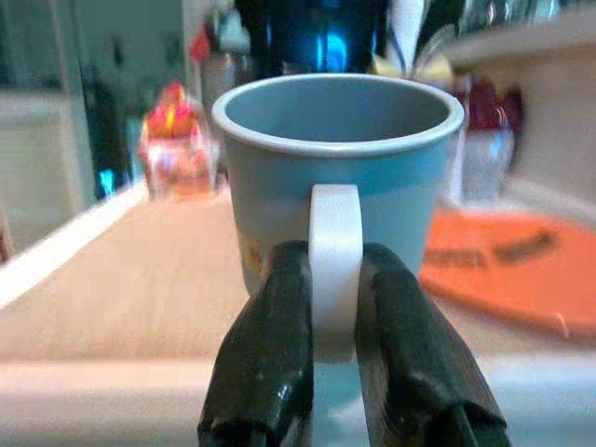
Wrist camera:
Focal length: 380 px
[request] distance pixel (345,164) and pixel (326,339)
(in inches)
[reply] Somewhere around 1.7 inches.
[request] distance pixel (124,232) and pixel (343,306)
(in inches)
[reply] Somewhere around 11.2 inches.
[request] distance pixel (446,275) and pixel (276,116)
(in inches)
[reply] Somewhere around 7.9 inches.
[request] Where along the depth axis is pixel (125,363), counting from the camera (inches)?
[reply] I'd estimate 6.8 inches.
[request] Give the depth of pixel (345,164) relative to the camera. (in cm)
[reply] 9.9 centimeters or so.
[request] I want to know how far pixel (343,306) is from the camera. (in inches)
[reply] About 3.3 inches.
